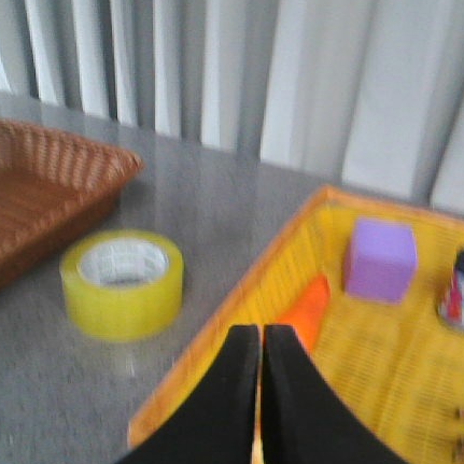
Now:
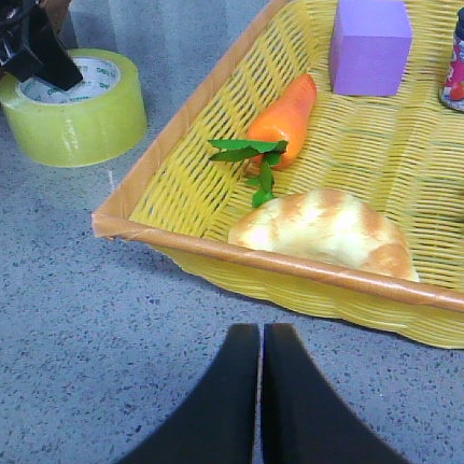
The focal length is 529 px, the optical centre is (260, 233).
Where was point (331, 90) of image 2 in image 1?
[342, 290]
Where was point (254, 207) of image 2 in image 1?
hidden
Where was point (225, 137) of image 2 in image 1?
hidden
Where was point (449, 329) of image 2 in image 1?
out of view
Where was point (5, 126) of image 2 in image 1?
[55, 288]
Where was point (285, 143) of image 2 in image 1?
hidden
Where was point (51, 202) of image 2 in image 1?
[82, 372]
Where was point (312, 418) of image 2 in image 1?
on the gripper
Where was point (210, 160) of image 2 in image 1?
hidden
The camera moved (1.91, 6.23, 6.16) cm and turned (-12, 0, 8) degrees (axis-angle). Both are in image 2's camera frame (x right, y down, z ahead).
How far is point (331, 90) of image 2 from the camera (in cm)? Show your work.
Same point in image 1: (342, 290)
Lens distortion: small
With the camera's turn undone = (342, 290) rotated by (12, 0, -8) degrees = (342, 167)
Parallax in y = 167 − 90 = 77 px
Pixels from centre = 167 − 233 = -66 px
Depth = (focal length × move down − pixels from centre × move ahead) ÷ parallax = (529 × 6.23 − (-66) × 6.16) ÷ 77 = (3295.67 − (-406.56)) ÷ 77 = 3702.23 ÷ 77 = 48.1 cm
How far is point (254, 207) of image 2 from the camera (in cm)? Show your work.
Same point in image 1: hidden, so can't triangulate
Depth ≈ 35.3 cm
